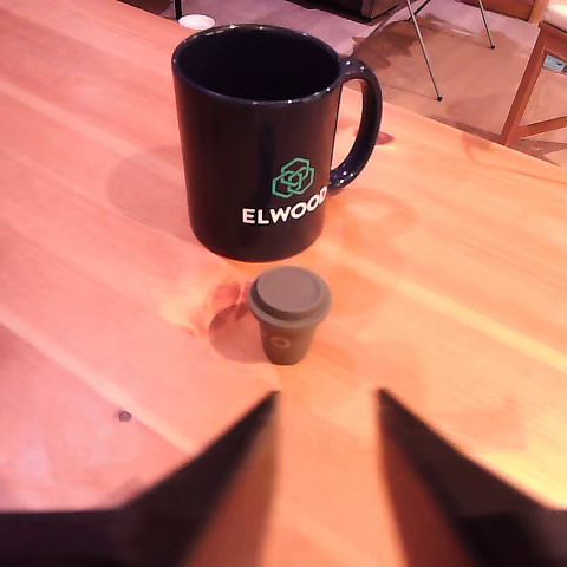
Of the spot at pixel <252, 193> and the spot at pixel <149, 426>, the spot at pixel <252, 193> is higher.
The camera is 212 millimeters above the table.
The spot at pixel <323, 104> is 89 millimeters above the table.
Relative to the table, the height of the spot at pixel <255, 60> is 79 millimeters.
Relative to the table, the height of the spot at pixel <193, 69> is 83 millimeters.
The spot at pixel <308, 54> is 88 millimeters above the table.
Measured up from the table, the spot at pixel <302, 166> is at 59 millimeters.
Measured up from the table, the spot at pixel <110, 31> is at 0 millimeters.
